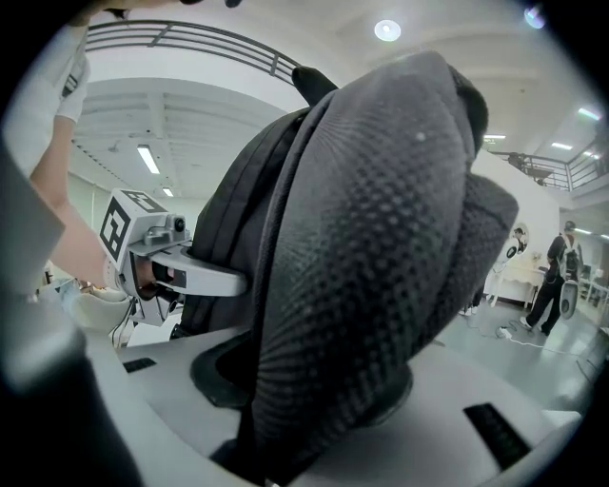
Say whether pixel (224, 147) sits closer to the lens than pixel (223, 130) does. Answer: no
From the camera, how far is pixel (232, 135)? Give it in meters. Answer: 1.81m.
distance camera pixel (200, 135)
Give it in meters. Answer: Looks like 1.63m.
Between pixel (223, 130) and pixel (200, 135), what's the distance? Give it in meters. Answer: They're about 0.40m apart.
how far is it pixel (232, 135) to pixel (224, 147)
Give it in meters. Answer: Estimated: 0.42m.
